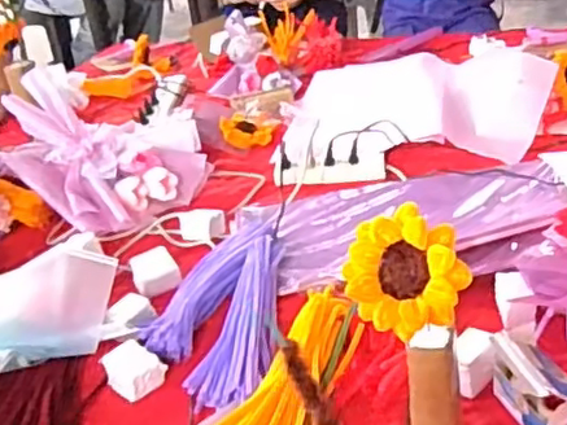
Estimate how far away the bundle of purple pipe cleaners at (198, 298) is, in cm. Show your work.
Endpoints: (272, 225), (164, 359)
Actual size ≈ 22.8 cm
Size in the image = √((272 − 164)² + (359 − 225)²) = 172 px
Focal length ≈ 750 px
Distance from the camera = focal length × actual size ÷ size in the image = 750 × 22.8 ÷ 172 = 99.4 cm
